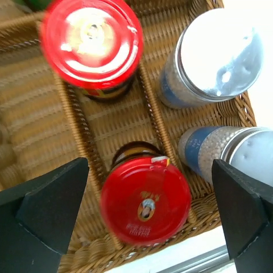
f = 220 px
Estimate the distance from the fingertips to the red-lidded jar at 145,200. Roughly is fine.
around 3 centimeters
